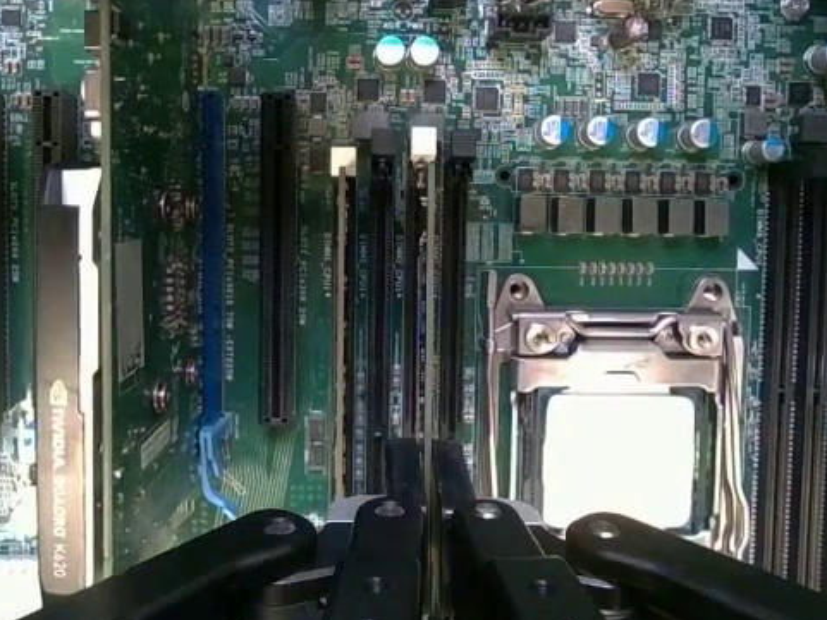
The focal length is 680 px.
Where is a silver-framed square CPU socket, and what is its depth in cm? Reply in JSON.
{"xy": [619, 428], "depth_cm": 18.8}
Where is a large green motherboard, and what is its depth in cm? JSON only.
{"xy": [649, 55], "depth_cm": 19.0}
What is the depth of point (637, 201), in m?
0.19
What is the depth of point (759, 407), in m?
0.20
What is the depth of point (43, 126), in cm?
17.9
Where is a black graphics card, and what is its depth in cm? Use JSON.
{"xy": [64, 402], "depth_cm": 12.2}
